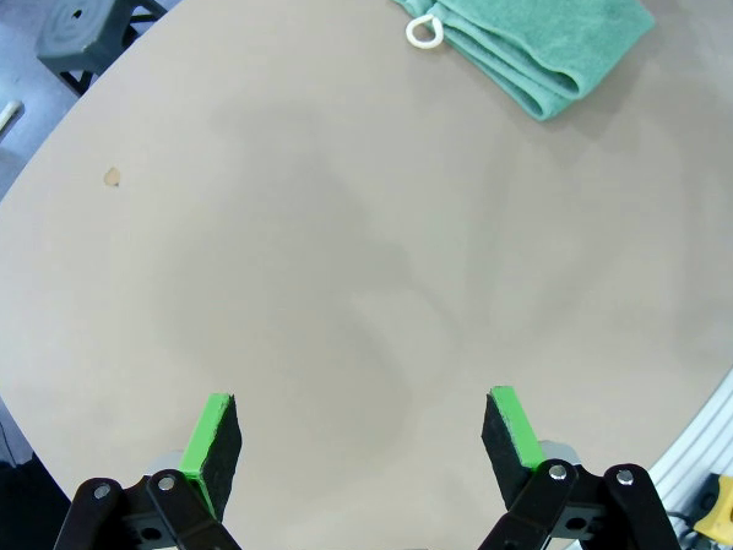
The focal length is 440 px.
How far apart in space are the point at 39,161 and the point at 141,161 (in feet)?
0.42

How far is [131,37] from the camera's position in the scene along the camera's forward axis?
1118 millimetres

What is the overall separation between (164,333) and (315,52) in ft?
0.84

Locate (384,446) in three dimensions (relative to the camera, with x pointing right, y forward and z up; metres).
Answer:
(0.013, 0.314, -0.127)

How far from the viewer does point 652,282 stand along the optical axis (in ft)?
1.01

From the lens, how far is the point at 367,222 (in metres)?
0.32

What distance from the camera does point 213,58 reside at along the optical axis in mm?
334

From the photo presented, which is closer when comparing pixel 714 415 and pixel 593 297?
pixel 593 297

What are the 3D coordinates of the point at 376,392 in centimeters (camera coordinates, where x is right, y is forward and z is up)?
(0.8, 31.6, -8.5)

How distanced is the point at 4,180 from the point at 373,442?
5.454 feet

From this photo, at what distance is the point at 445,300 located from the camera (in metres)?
0.32

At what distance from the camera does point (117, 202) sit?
332 millimetres

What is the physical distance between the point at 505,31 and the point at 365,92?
0.12 meters

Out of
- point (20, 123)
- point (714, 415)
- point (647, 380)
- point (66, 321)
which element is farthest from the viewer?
point (20, 123)

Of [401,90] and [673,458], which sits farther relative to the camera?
[673,458]

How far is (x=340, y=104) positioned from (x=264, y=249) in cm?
12.5

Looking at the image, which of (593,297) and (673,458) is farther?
(673,458)

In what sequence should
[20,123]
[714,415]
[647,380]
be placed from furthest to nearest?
[20,123], [714,415], [647,380]

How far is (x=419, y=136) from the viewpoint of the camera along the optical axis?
323 mm

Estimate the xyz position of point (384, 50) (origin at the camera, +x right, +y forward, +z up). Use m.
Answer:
(0.014, 0.327, 0.180)

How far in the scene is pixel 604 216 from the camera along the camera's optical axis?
314 millimetres

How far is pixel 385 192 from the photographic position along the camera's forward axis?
1.057ft

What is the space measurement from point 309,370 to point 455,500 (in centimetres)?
15.2
